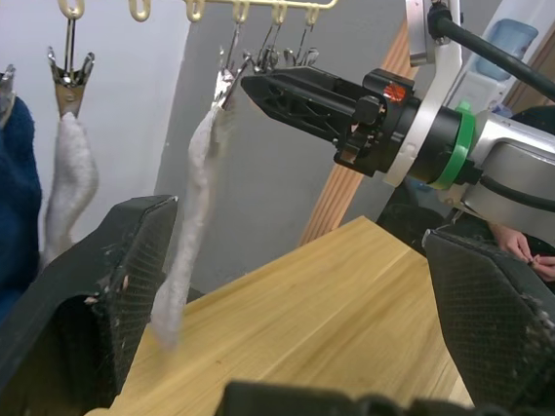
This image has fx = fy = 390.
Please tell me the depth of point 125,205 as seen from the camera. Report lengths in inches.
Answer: approx. 3.3in
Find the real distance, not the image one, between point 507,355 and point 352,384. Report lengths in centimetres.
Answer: approx. 30.0cm
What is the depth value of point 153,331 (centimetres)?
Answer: approx. 28.9cm
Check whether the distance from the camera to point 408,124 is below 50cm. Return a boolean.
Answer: true
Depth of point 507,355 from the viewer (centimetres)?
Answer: approx. 7.1cm
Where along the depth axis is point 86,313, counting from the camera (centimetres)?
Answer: approx. 6.2cm
